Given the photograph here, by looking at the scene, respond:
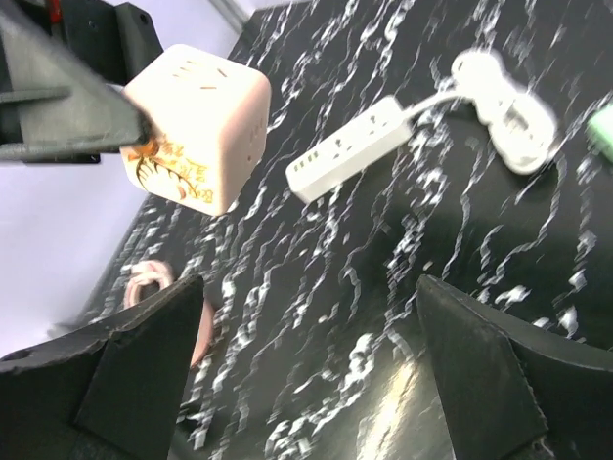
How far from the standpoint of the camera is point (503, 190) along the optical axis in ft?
1.197

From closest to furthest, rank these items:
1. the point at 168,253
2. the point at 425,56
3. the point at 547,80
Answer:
the point at 547,80, the point at 425,56, the point at 168,253

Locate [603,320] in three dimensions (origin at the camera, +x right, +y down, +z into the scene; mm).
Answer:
(225, 69, 282)

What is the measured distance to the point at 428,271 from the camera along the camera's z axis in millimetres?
373

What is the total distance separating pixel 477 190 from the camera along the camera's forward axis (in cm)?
38.0

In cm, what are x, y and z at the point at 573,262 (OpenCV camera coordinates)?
(22.0, 2.7, 30.9)

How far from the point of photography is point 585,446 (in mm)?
60

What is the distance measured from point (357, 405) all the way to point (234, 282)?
0.233 meters

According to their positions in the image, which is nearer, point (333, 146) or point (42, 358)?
point (42, 358)

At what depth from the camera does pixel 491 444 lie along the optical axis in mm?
87

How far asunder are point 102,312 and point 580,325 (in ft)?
2.220

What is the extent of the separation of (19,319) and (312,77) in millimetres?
669

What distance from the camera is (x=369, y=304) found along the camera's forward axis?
394mm

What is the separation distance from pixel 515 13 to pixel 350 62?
21.9 cm

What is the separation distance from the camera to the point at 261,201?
549 millimetres

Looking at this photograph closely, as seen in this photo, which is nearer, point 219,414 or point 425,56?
point 219,414

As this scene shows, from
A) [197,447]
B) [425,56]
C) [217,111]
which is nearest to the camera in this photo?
[217,111]

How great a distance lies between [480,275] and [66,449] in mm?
342

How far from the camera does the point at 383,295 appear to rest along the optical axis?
1.277 ft

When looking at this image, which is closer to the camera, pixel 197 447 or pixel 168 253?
pixel 197 447

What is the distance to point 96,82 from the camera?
6.11 inches

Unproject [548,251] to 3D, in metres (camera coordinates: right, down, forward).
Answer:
(0.208, 0.018, 0.322)

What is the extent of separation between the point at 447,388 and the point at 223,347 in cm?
40.4
